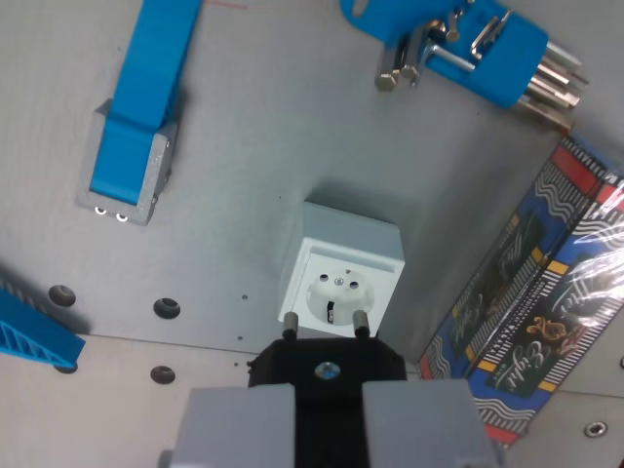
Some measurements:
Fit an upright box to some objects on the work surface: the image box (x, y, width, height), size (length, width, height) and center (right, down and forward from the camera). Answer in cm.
white power socket: [279, 202, 126, 134], [6.4, 6.3, 5.1], [1.5, 2.2, 36.2] cm

